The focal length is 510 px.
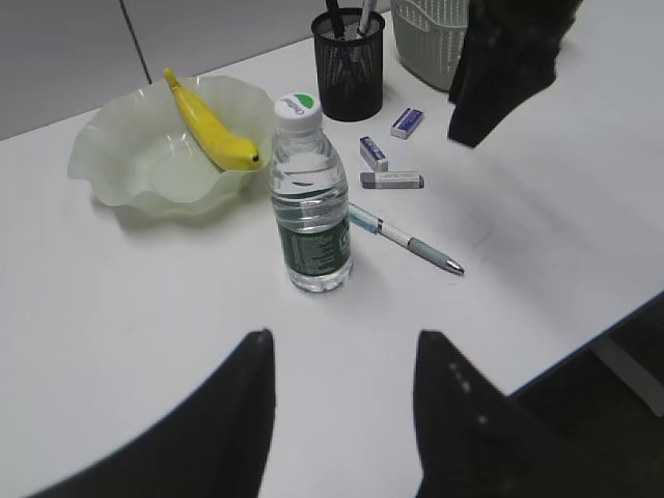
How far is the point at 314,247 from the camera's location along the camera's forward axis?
15.34 inches

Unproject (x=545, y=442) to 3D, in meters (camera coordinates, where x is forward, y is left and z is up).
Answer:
(0.075, -0.031, -0.031)

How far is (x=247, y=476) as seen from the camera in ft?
0.304

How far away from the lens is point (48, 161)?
59.1cm

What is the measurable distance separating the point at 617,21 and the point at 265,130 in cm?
53.6

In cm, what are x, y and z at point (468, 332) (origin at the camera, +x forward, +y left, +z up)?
(40.1, -10.7, -8.1)

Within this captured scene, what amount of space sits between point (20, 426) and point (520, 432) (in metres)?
0.407

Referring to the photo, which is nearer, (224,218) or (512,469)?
(512,469)

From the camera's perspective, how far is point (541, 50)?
0.291 meters

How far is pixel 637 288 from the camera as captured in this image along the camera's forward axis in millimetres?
417

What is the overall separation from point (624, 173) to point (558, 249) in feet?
0.424

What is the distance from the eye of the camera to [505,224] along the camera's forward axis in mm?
475

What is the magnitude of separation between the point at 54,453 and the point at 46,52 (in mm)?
454

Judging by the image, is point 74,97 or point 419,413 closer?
point 419,413

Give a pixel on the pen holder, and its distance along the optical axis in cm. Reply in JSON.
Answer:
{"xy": [351, 68], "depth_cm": 55.8}

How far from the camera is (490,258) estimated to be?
44.9 cm

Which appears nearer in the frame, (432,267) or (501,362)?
(501,362)

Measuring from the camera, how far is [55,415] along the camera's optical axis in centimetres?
37.8
